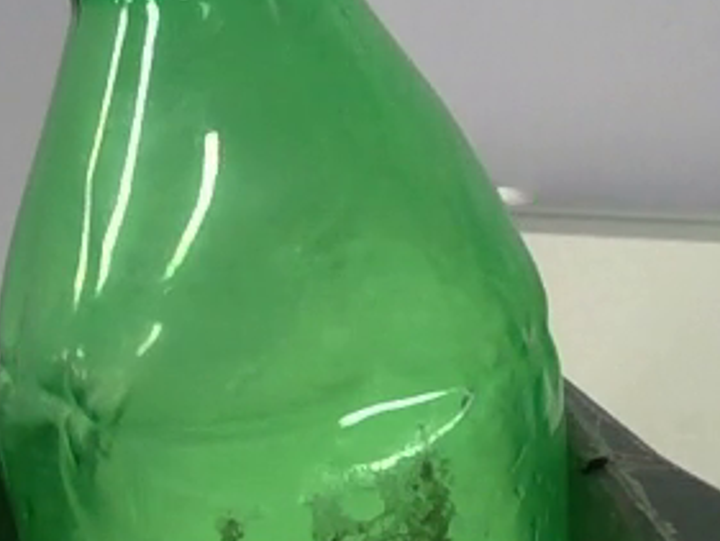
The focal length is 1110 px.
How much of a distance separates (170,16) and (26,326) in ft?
0.098

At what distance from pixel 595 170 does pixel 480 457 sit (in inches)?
35.55

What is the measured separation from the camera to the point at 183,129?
0.092 meters

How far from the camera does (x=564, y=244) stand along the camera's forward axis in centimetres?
92.1

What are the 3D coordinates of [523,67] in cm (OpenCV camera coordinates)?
(13.9, -17.2, 94.1)

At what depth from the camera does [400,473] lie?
0.302ft

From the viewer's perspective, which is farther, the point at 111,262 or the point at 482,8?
the point at 482,8

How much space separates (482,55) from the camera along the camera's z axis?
3.144 feet

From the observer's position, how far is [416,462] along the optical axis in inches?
3.64

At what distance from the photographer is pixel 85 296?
0.093 meters

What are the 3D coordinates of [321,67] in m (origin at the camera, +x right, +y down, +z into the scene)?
(-0.003, -0.017, 0.095)

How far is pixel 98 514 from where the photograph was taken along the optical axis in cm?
9.3

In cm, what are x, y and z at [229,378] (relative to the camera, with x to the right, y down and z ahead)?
(-1.1, 0.9, 9.0)

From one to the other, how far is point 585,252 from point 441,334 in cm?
82.7

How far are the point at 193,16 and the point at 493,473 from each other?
1.84 inches

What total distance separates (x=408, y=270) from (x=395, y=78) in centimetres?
1.8

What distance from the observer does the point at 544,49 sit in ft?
3.006

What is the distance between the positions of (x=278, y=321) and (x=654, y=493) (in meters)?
0.038

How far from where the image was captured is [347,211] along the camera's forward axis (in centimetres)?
9.4

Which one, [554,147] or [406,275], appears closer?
[406,275]
